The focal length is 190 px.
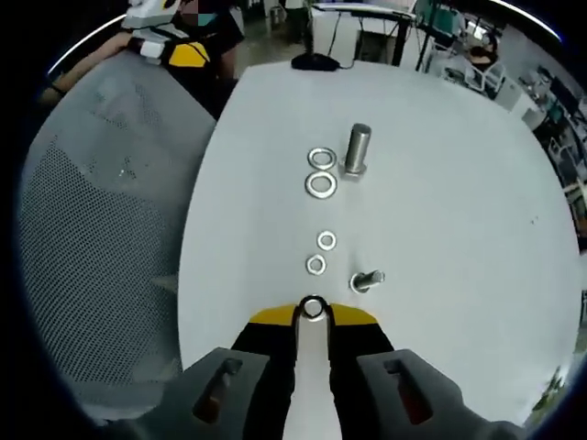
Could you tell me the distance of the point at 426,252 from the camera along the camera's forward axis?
182 mm

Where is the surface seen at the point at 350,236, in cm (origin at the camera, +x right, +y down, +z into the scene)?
(4.4, 1.7, 19.3)

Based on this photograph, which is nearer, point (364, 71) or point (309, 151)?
point (309, 151)

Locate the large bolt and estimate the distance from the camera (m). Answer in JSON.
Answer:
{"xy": [357, 150], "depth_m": 0.181}

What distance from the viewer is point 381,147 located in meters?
0.241

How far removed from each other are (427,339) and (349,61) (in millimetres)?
591

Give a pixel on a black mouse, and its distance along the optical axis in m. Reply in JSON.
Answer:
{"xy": [316, 63], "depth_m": 0.331}

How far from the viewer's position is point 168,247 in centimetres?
20.9

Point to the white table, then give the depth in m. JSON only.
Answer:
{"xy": [459, 183], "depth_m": 0.216}

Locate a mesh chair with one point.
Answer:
(92, 229)

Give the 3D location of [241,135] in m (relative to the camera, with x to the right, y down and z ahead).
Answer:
(-0.098, -0.127, 0.261)

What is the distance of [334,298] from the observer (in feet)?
0.556

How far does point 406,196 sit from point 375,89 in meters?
0.258

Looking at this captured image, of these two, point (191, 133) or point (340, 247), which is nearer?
point (340, 247)

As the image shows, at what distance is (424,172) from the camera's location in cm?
22.3

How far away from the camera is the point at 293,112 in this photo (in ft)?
0.911

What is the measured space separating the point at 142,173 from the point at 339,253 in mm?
258

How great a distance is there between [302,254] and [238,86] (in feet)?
1.274

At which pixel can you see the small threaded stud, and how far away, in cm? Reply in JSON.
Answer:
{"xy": [367, 280], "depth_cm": 13.1}

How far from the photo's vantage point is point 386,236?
0.192 metres

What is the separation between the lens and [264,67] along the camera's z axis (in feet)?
1.234

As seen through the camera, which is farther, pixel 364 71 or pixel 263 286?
pixel 364 71
